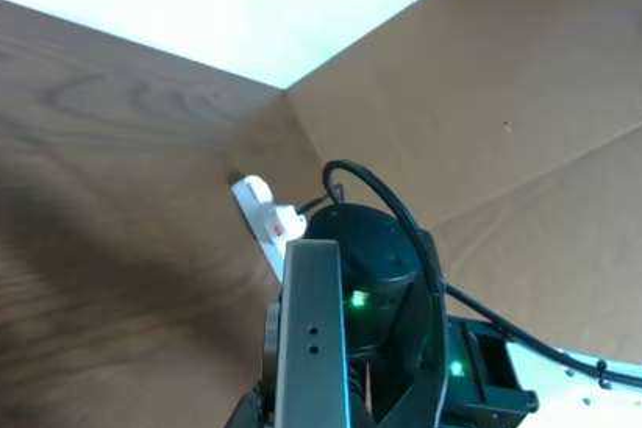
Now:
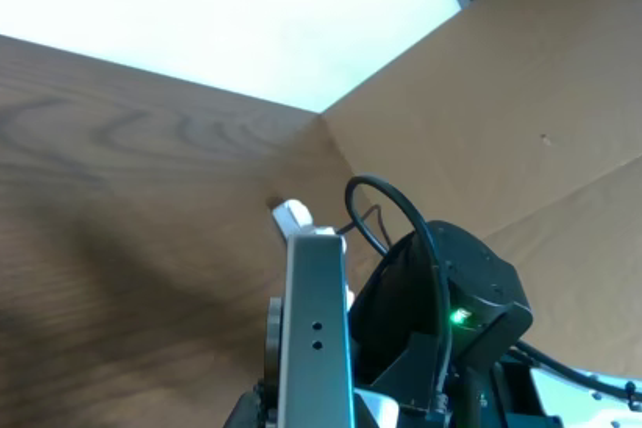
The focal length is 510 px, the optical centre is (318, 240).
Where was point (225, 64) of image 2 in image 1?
[187, 30]
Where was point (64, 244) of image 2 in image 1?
[5, 211]
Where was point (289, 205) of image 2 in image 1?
[249, 181]
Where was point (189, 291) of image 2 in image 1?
[142, 265]
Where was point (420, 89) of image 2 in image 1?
[387, 70]
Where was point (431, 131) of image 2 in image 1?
[396, 114]
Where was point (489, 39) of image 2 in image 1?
[457, 23]
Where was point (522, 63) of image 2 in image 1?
[488, 49]
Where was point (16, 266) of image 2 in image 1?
out of view
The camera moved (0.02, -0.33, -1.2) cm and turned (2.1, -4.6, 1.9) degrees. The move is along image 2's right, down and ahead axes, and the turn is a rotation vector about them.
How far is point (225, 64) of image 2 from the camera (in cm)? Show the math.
Same point in image 1: (187, 30)
Lens distortion: small
Corrected for the turn = (187, 30) rotated by (-2.1, 4.6, -1.9) degrees = (225, 59)
Parallax in y = 59 - 64 = -5 px, too small to triangulate
Estimated depth ≈ 72.6 cm
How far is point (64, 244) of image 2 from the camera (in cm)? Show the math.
Same point in image 1: (5, 211)
Lens distortion: small
Corrected for the turn = (5, 211) rotated by (-2.1, 4.6, -1.9) degrees = (59, 240)
Parallax in x = 59 - 64 = -5 px, too small to triangulate
Estimated depth ≈ 40.0 cm
